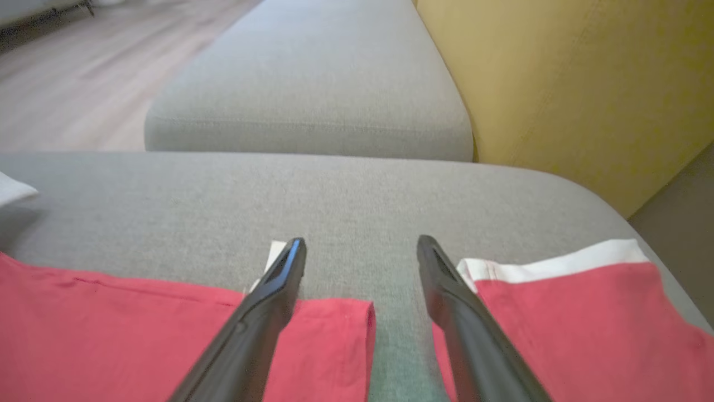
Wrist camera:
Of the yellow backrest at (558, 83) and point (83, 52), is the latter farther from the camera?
Yes.
